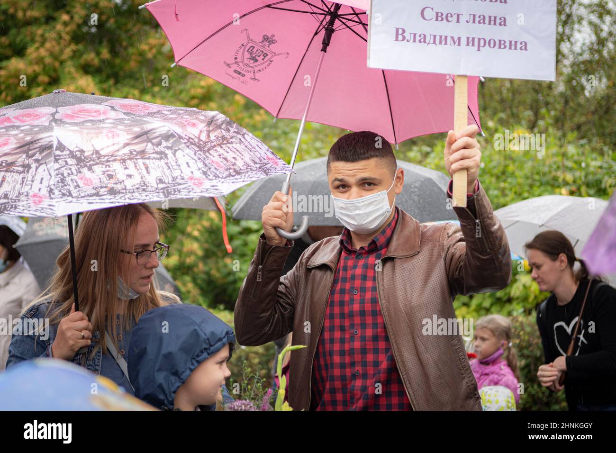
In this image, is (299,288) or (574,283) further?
(574,283)

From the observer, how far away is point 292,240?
3244mm

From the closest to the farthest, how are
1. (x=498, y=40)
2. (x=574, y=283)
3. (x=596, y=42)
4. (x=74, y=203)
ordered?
(x=74, y=203), (x=498, y=40), (x=574, y=283), (x=596, y=42)

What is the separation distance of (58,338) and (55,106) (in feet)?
3.40

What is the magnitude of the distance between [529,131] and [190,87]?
6.20 metres

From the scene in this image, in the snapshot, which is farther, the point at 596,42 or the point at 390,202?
the point at 596,42

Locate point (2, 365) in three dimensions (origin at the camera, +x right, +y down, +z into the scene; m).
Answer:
(-2.26, 1.03, 4.96)

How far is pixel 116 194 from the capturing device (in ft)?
7.82

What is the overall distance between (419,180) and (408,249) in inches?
113

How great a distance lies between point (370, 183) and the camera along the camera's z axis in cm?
338

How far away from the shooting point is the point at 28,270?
552 cm

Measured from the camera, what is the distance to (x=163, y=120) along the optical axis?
9.43ft

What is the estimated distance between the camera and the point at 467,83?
109 inches

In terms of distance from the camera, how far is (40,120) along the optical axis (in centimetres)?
274

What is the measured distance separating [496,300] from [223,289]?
416cm

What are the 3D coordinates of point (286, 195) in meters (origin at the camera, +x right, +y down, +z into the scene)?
(-0.10, -0.15, 3.20)

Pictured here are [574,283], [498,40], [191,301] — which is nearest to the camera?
[498,40]

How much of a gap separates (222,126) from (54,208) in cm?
93

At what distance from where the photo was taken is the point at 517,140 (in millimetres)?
9633

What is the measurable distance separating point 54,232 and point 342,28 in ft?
12.5

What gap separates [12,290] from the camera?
529 centimetres

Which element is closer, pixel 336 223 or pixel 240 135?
pixel 240 135

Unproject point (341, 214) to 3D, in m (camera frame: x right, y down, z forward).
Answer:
(0.17, -0.06, 3.36)
